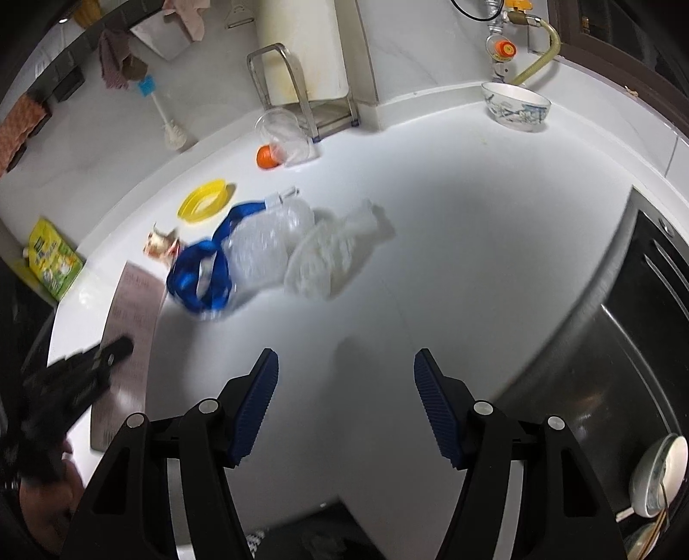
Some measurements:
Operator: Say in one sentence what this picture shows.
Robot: A black two-fingered gripper is held over a white kitchen counter with plastic wrapping and small items on it, next to a sink.
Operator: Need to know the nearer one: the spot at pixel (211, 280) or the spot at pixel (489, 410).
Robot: spot at pixel (489, 410)
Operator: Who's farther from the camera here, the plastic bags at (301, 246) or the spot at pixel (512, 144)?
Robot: spot at pixel (512, 144)
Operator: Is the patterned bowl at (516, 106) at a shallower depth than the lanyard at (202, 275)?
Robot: no
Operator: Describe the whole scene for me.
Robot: A curved-looking white counter fills most of the view, with clear plastic, a shiny blue strap, a yellow ring and a few other small items on its left side. A bowl sits near the back corner, and a sink with more bowls is on the right. Two black gripper fingers reach in from the bottom, and cloths and a brush hang on the wall at the upper left.
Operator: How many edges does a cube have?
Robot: Twelve edges
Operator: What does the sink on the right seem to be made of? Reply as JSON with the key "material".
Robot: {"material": "metal"}
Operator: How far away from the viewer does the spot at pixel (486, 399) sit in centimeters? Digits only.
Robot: 13.1
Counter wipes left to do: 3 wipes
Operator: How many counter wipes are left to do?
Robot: There are 3 wipes left to do.
